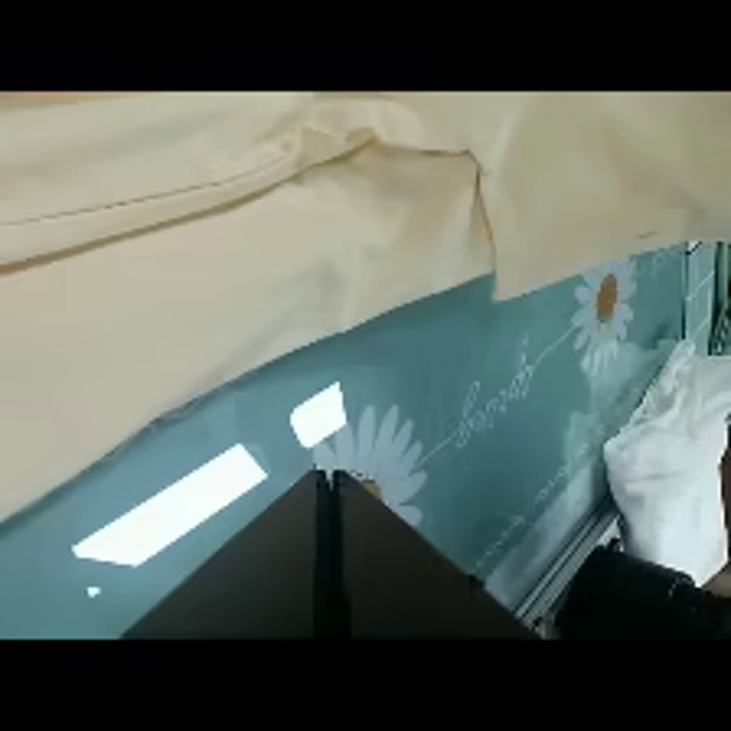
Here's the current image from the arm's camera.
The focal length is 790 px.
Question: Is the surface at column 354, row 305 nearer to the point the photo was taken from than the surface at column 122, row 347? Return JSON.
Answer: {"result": false}

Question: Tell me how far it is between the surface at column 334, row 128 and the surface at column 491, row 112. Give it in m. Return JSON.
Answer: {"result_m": 0.095}

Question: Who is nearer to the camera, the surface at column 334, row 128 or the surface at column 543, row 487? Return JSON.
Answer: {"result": "surface at column 334, row 128"}

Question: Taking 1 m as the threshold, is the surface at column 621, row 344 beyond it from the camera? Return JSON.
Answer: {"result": false}

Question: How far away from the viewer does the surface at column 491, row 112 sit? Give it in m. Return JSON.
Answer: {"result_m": 0.396}

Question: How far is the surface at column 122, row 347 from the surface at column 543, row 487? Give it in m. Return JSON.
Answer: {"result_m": 0.402}

